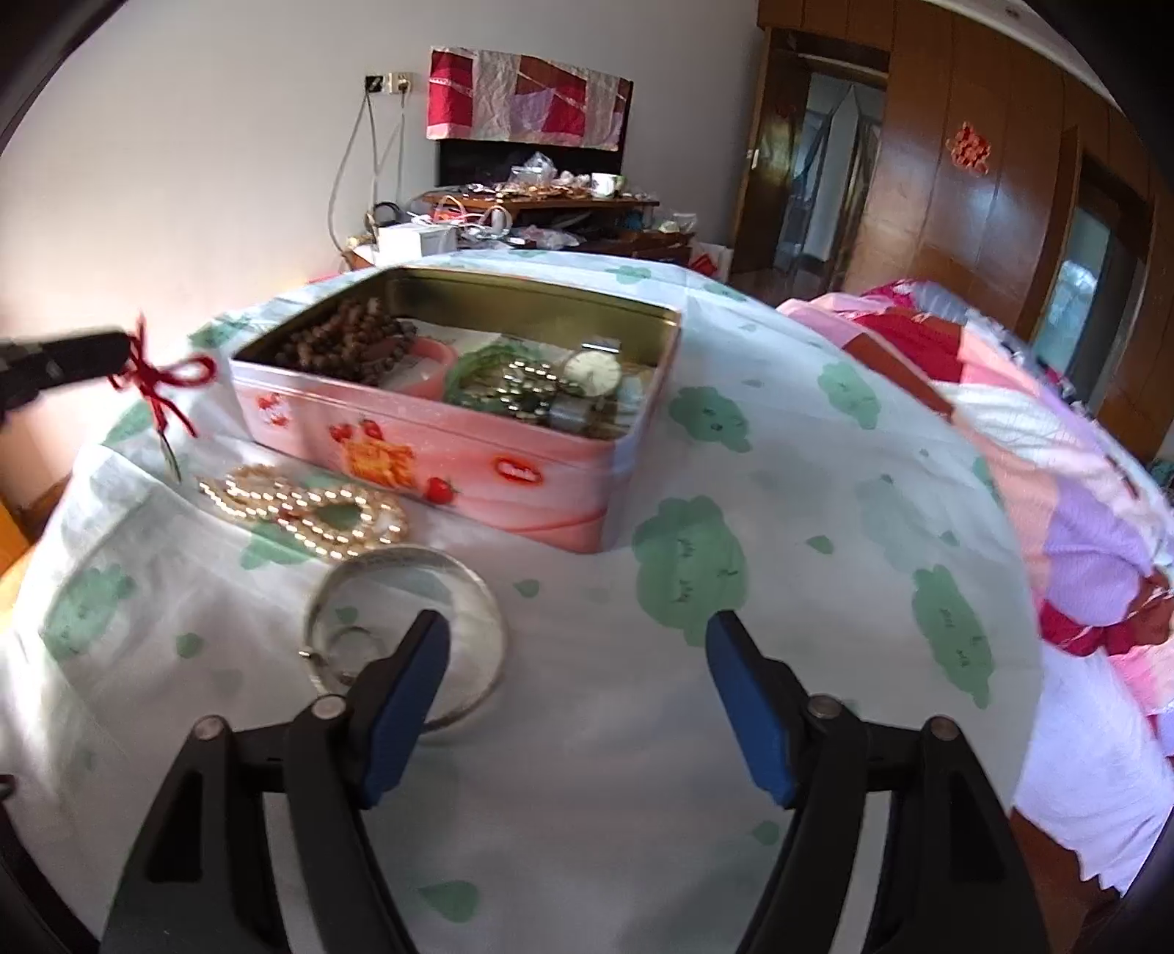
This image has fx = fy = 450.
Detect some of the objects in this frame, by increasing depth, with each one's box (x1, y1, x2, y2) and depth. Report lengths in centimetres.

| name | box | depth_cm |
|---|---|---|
| silver bangle bracelet | [299, 544, 507, 733] | 13.0 |
| pink metal tin box | [232, 267, 679, 553] | 14.2 |
| pearl necklace | [199, 465, 407, 561] | 15.3 |
| white box | [374, 223, 457, 267] | 100.5 |
| television | [435, 92, 632, 186] | 118.5 |
| white cup | [591, 173, 619, 199] | 132.8 |

